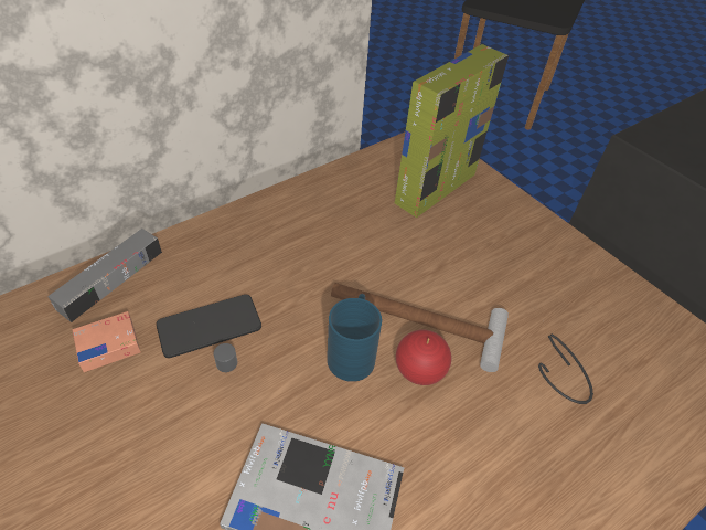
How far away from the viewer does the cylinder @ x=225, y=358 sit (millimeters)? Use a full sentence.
The range from the camera to the cylinder @ x=225, y=358 is 800 mm.

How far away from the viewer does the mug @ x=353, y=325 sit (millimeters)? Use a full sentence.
The range from the camera to the mug @ x=353, y=325 is 839 mm.

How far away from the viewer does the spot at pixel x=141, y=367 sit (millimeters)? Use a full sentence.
The range from the camera to the spot at pixel x=141, y=367 is 817 mm.

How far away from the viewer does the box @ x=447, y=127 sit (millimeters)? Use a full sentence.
The range from the camera to the box @ x=447, y=127 is 954 mm.

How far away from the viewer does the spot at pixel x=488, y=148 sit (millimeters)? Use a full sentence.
The range from the camera to the spot at pixel x=488, y=148 is 2371 mm.

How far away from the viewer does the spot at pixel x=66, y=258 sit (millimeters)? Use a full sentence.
The range from the camera to the spot at pixel x=66, y=258 is 1244 mm.

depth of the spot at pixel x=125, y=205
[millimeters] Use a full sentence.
The spot at pixel x=125, y=205 has a depth from the camera of 1250 mm.

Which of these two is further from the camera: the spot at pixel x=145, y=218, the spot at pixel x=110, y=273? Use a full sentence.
Of the spot at pixel x=145, y=218 and the spot at pixel x=110, y=273, the more remote from the camera is the spot at pixel x=145, y=218.

